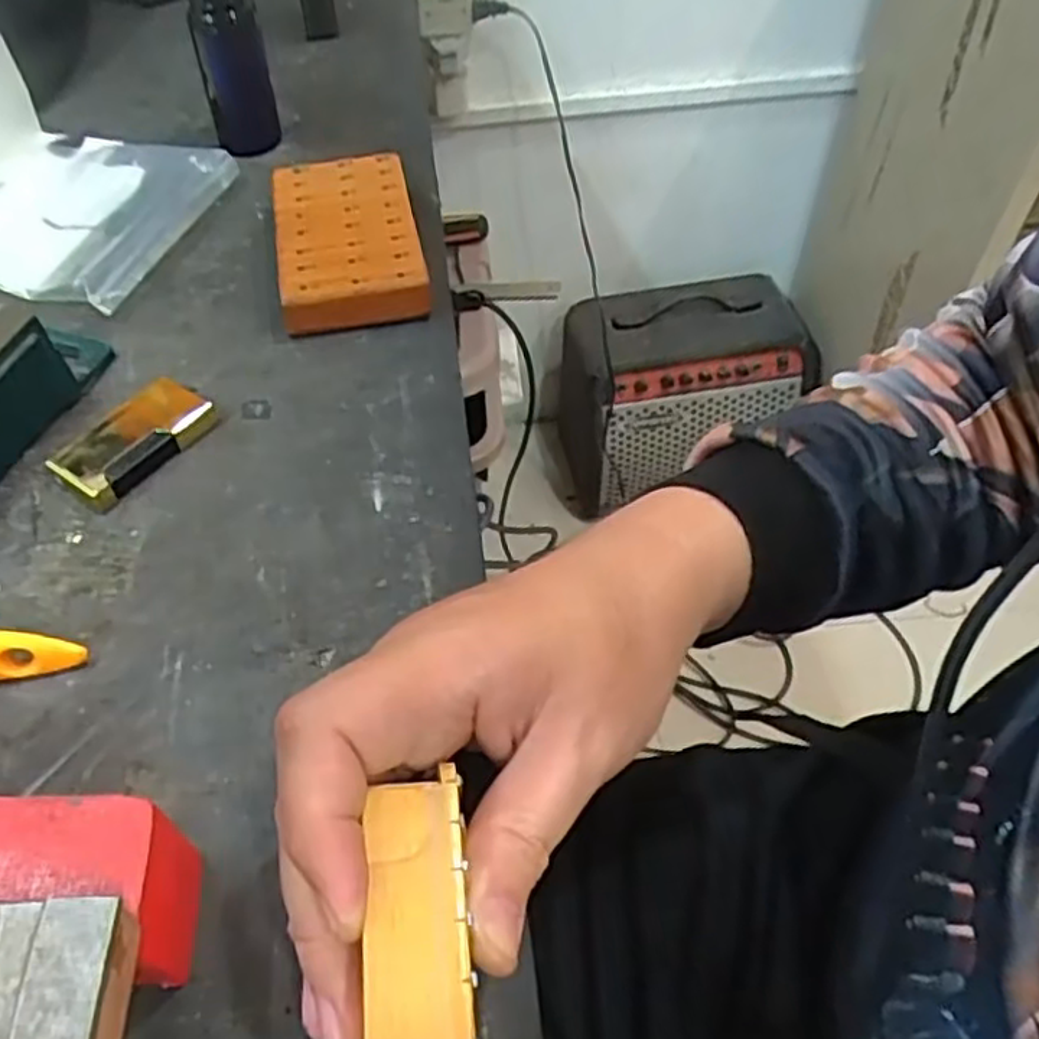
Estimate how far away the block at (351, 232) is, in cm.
47.1
